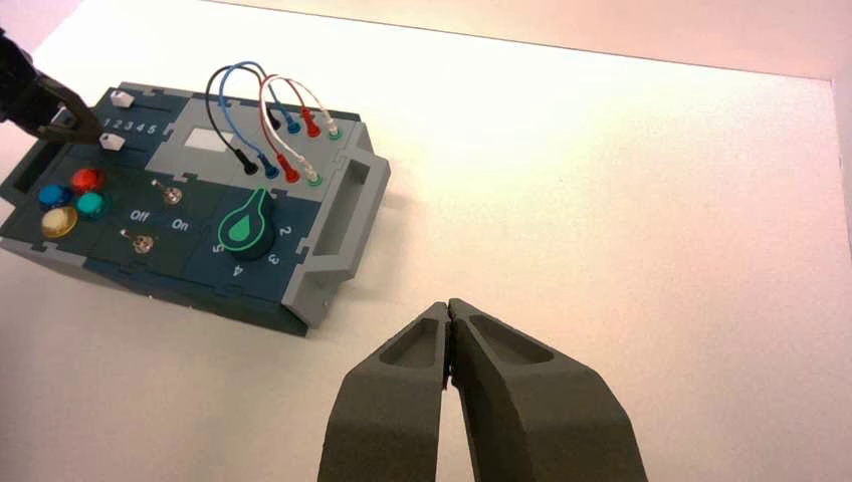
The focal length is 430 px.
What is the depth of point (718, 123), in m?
0.50
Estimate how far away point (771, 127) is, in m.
0.49
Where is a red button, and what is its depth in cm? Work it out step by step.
Position in the image: (86, 180)
Endpoints: (71, 180), (104, 180)
Span in pixels = 104 - 71 = 33 px
Real span ≈ 3.1 cm
Depth = focal length × real span / span in pixels = 430 × 3.1 / 33 = 40.4 cm
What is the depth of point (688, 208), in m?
0.45
